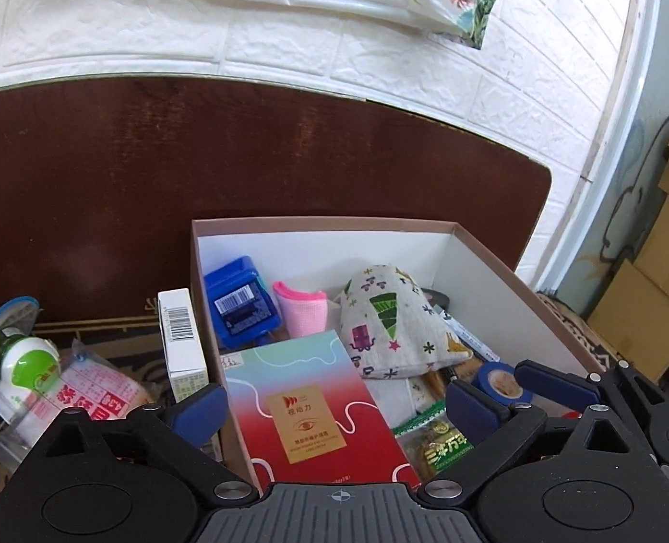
Range to the white barcode carton, in centimetres? (Use None if it's out of view.) 17.7 centimeters
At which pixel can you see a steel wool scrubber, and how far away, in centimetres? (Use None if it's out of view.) None
Checking: how far is pixel [394, 259] from my camera right now, in centimetres? 40.0 centimeters
At what distance from the camera does the blue case appear, in centimetres? (Use None if it's out of view.) 27.6 centimeters
Find a white brick wall. Give the pixel, then the depth in centimetres. (Use None if it's out of view.) [276, 41], 25.9 centimeters
Estimate the true distance between pixel [413, 41] and pixel [365, 352]. Answer in centimetres. 30.9 centimeters
